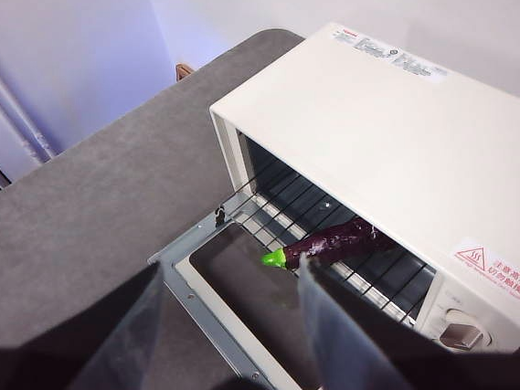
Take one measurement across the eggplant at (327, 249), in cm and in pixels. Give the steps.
Actual size: about 3.9 cm
Edges: (322, 229), (332, 264)
Apparent size = sqrt((332 - 322)^2 + (264 - 229)^2) = 36 px
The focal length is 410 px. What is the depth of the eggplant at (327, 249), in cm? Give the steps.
Depth = focal length * actual size / apparent size = 410 * 3.9 / 36 = 44.4 cm
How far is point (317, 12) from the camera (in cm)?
75.9
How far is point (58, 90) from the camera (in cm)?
133.3
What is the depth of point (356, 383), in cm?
8.9
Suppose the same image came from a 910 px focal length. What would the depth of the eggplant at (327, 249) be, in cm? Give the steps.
Depth = focal length * actual size / apparent size = 910 * 3.9 / 36 = 98.6 cm
